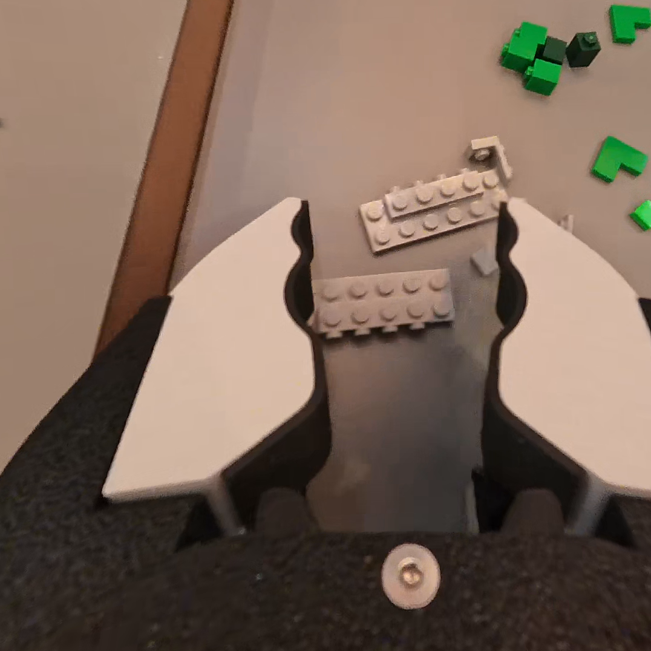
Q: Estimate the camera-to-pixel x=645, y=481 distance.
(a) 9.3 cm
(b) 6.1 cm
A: b
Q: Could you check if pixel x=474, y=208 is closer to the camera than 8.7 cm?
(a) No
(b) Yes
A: a
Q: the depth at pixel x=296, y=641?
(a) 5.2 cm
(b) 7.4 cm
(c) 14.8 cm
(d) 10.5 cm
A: a
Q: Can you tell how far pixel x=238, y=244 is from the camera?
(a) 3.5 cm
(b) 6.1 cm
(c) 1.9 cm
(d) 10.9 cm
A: d
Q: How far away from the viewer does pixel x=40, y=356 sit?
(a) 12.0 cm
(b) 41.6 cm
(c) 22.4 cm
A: a
